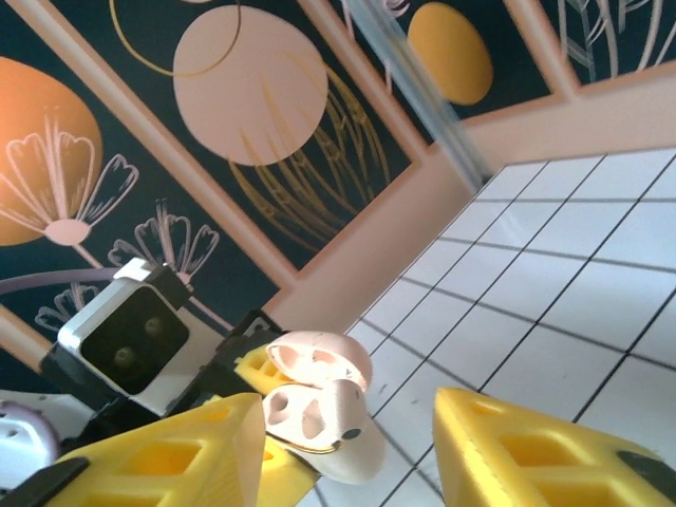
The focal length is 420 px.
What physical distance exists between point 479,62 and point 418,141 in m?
0.19

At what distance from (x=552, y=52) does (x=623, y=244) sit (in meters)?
0.28

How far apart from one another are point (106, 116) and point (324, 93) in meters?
0.35

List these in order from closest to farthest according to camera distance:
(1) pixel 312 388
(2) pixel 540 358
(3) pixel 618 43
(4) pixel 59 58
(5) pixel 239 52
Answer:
(1) pixel 312 388 → (2) pixel 540 358 → (3) pixel 618 43 → (4) pixel 59 58 → (5) pixel 239 52

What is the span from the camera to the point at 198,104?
0.66m

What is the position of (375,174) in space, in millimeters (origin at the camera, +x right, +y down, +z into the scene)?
(71, -157, 787)

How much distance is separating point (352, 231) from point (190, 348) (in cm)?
58.1

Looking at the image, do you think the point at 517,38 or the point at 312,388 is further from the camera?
the point at 517,38

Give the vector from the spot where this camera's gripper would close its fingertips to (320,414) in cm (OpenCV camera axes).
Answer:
(-0.8, 2.2, 5.7)

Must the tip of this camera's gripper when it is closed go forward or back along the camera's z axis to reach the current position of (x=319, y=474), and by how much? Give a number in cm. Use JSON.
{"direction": "forward", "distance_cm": 6.5}

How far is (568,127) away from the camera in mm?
617

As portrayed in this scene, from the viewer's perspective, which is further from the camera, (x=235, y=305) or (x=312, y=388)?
(x=235, y=305)

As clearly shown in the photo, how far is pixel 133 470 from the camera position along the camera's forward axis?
0.213 ft

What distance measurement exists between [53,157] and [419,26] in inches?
24.00

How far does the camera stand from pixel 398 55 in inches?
29.57

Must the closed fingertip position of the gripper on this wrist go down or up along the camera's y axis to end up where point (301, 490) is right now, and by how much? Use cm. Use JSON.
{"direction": "down", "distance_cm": 5.6}

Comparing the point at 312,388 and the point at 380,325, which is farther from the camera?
the point at 380,325

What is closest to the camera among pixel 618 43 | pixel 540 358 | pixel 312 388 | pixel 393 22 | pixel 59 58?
pixel 312 388

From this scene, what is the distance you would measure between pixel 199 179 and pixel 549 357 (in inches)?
21.99

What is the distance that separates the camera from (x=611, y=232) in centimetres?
48.3

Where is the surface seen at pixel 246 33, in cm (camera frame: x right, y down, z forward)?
(-14.8, -36.5, 67.3)

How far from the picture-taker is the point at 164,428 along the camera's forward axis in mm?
73

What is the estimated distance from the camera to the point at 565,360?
397 millimetres

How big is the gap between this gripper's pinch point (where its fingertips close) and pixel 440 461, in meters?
0.02

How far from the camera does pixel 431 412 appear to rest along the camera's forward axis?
0.46 meters

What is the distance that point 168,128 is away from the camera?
65.0 centimetres

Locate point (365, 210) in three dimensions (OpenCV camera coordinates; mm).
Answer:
(53, -89, 789)
